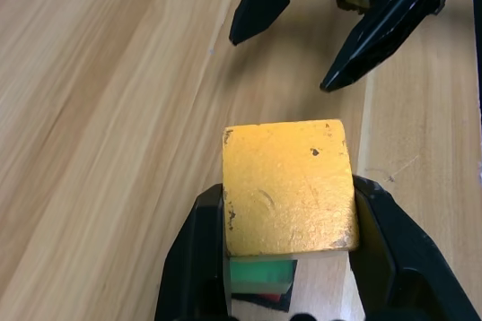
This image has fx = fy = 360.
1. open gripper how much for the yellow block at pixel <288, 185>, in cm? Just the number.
4.1
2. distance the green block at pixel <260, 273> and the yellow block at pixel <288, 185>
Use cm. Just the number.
5.9
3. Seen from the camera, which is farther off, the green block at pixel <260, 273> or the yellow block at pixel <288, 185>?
green block
